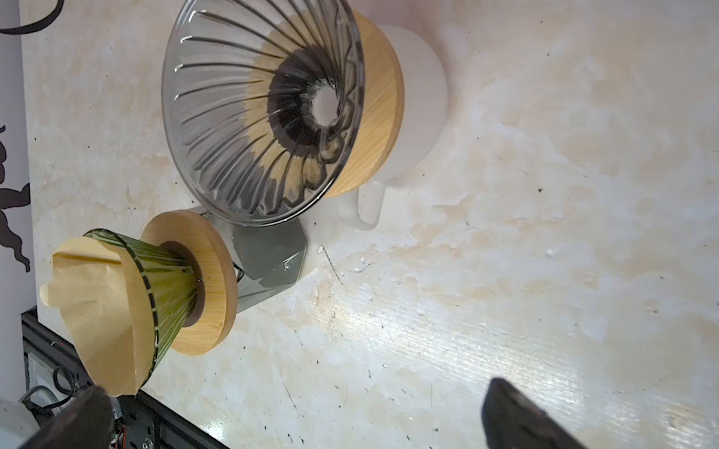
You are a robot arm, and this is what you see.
Q1. Compute the depth of the spot at pixel (537, 225) in camera coordinates.
A1. Approx. 26.3 centimeters.

Q2. Looking at this photo, what's the depth of the spot at pixel (508, 228)?
A2. Approx. 27.1 centimeters.

Q3. Give the depth of the spot at pixel (163, 159) relative to the camera.
A3. Approx. 40.4 centimeters.

Q4. The spot at pixel (65, 345) and the spot at pixel (508, 228): distance?
A4. Approx. 67.9 centimeters.

Q5. Estimate the camera's range to the spot at pixel (65, 345).
A5. Approx. 57.0 centimeters.

Q6. How far does the camera sit from the spot at pixel (91, 164)?
A6. Approx. 46.8 centimeters.

Q7. Straight-line distance, the spot at pixel (537, 225) to the spot at pixel (91, 164)?
A7. Approx. 53.1 centimeters.

